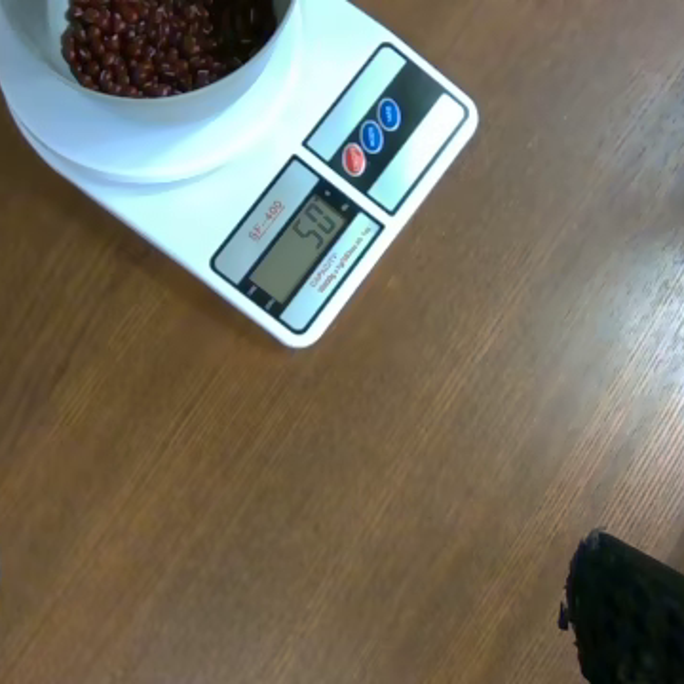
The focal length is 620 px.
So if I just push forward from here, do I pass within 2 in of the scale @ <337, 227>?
yes
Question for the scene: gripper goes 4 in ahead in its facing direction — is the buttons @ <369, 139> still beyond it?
yes
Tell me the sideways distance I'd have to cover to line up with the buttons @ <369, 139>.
right: 1.5 in
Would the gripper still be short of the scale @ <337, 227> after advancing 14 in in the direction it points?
no
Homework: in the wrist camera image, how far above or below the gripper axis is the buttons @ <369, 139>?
up: 1.2 in
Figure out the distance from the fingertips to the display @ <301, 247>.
about 8.4 in
